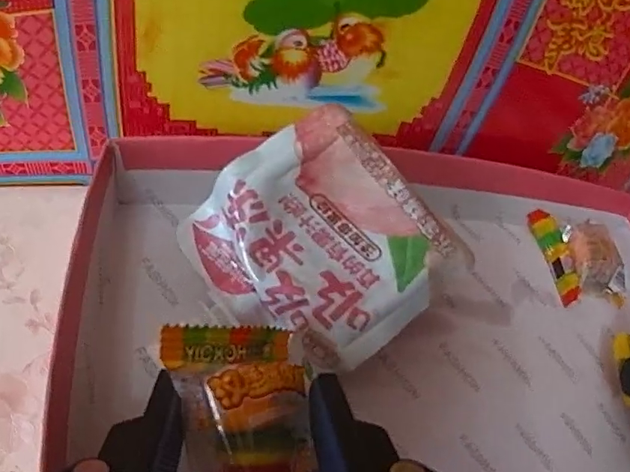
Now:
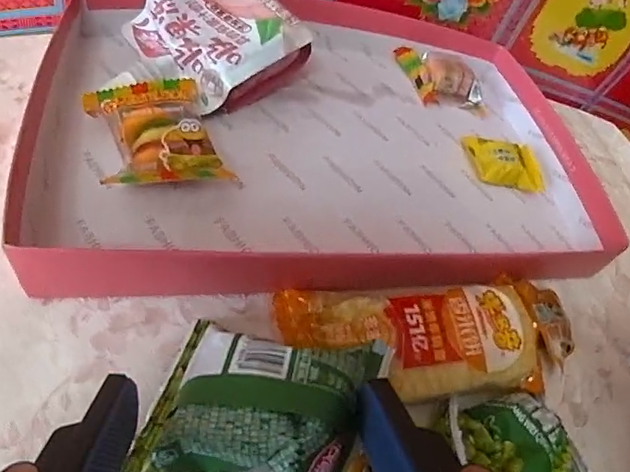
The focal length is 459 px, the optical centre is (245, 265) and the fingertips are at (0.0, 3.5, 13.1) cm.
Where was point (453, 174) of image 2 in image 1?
[591, 415]
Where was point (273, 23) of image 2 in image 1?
[414, 247]
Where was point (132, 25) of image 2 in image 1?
[193, 224]
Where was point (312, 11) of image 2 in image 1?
[439, 173]
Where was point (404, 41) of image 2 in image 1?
[540, 203]
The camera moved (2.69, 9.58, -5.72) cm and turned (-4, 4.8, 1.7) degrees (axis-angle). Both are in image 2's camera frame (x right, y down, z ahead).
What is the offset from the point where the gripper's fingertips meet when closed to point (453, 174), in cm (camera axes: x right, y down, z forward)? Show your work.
Match in image 1: (591, 415)
Lens distortion: too large to triangulate
Depth by eye ≈ 21.8 cm
Right of the camera ≈ 10.8 cm
Down from the camera ≈ -4.7 cm
Offset = (right, down, depth) - fingertips = (10.8, -4.7, 21.8) - (0.0, 3.5, 13.1) = (10.8, -8.2, 8.7) cm
Between the fingers? no
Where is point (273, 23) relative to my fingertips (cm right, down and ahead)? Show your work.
Match in image 1: (414, 247)
Lens distortion: too large to triangulate
Depth by eye ≈ 19.2 cm
Right of the camera ≈ 1.3 cm
Down from the camera ≈ -11.2 cm
Offset = (right, down, depth) - fingertips = (1.3, -11.2, 19.2) - (0.0, 3.5, 13.1) = (1.3, -14.7, 6.1) cm
Between the fingers? no
